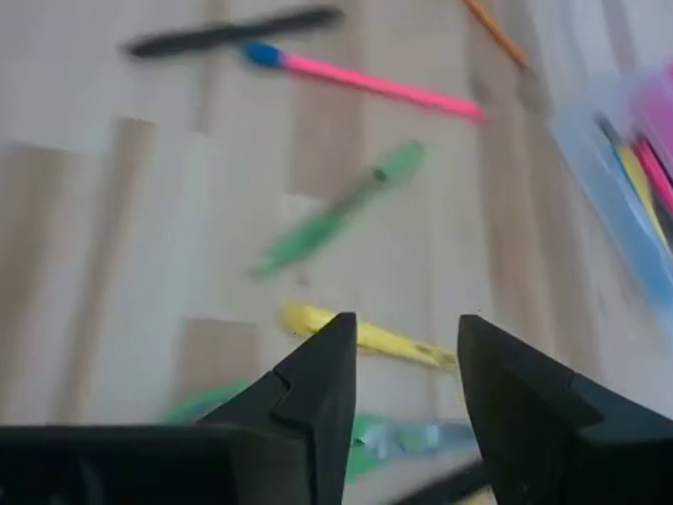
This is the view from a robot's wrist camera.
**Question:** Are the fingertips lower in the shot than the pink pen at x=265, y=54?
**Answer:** yes

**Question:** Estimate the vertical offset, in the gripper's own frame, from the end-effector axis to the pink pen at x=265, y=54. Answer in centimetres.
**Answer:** up by 6.9 cm

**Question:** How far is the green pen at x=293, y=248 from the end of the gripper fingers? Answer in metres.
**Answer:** 0.141 m

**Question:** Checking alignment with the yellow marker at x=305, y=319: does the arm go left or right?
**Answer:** left

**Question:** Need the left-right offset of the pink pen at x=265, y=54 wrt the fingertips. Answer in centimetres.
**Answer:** left by 7.0 cm

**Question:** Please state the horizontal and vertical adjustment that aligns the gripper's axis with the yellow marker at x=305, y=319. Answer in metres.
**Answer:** left by 0.040 m, down by 0.055 m

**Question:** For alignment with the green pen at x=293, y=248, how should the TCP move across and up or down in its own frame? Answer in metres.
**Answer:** left by 0.048 m, down by 0.027 m

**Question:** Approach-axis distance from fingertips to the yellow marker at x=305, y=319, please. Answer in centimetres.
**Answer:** 10.6 cm

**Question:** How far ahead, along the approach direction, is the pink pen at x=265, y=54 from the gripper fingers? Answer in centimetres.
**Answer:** 20.1 cm

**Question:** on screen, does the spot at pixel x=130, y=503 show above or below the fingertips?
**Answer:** below

